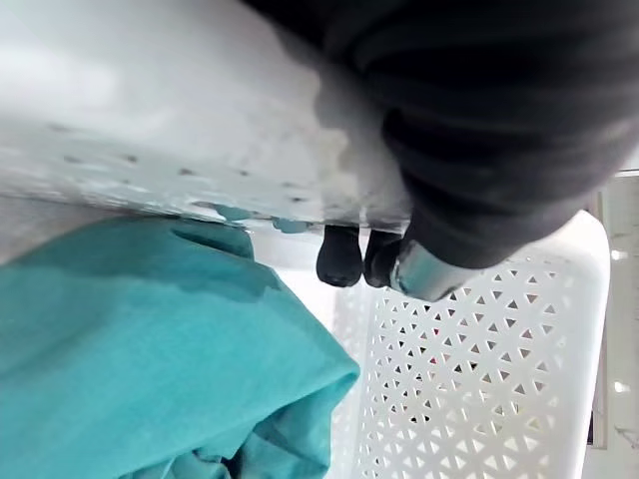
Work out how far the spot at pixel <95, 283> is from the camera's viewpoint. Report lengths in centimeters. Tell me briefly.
The spot at pixel <95, 283> appears at a camera distance of 12.3 centimetres.
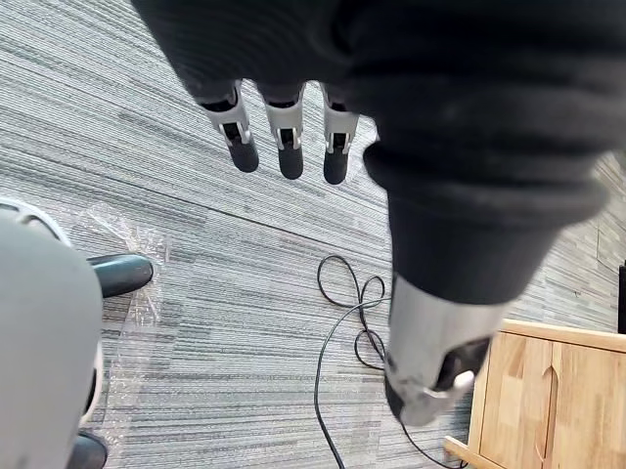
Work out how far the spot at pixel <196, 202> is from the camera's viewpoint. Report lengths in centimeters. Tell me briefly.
The spot at pixel <196, 202> appears at a camera distance of 59.1 centimetres.
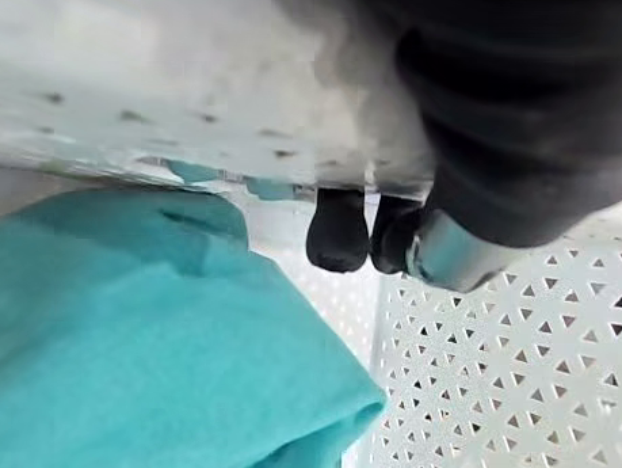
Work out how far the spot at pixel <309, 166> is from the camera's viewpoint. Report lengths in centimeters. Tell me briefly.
The spot at pixel <309, 166> appears at a camera distance of 8.5 centimetres.
